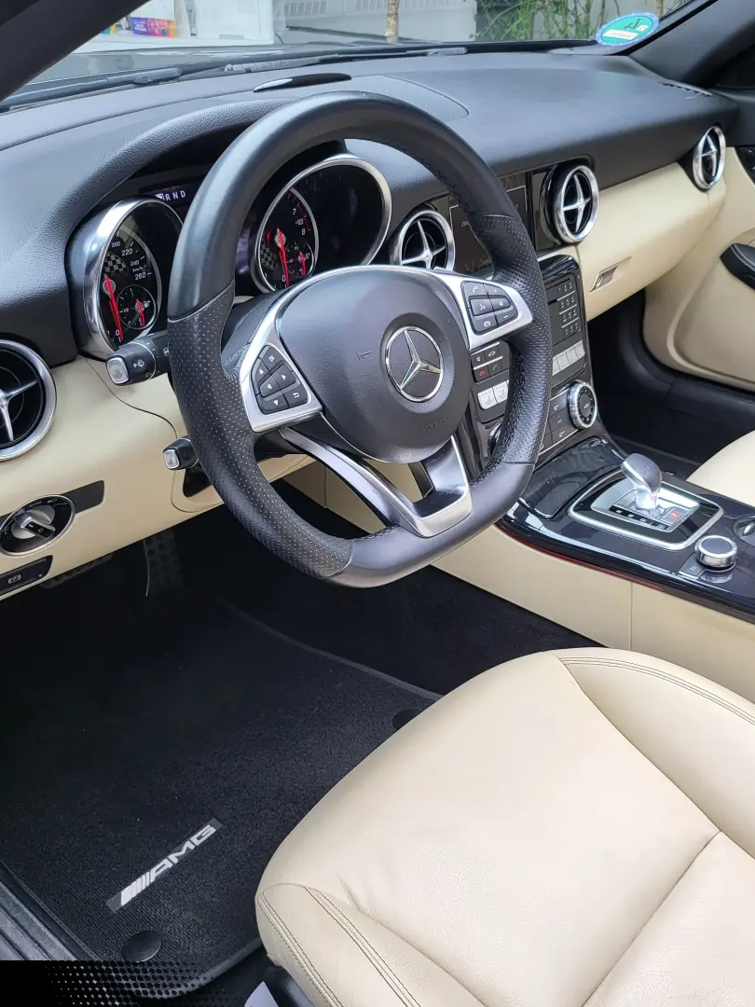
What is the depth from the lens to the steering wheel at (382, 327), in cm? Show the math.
Edge pixels: (357, 91), (357, 587)
True size parallel to the image plane ≈ 39.4 cm
Apparent size = 587 - 91 = 496 px
Focal length ≈ 930 px
Distance from the camera = focal length * true size / apparent size = 930 * 39.4 / 496 = 73.9 cm
